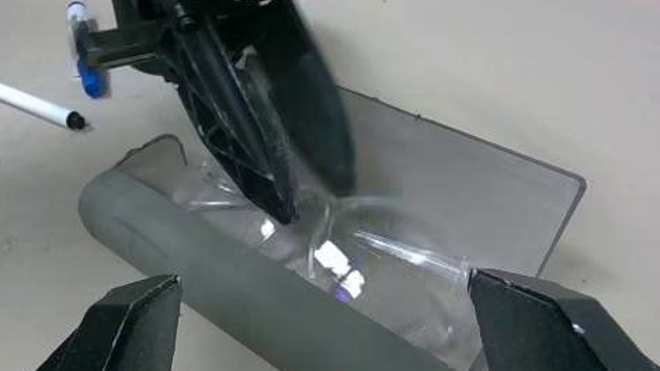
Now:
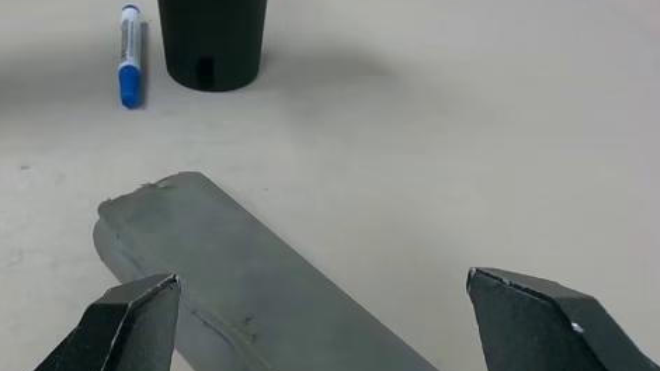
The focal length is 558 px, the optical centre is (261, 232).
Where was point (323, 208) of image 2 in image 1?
hidden
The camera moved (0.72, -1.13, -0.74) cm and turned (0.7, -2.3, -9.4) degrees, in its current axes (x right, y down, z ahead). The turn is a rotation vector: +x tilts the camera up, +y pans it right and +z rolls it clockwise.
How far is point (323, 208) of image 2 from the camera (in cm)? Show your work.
Match in image 1: hidden, so can't triangulate
Depth ≈ 25.3 cm
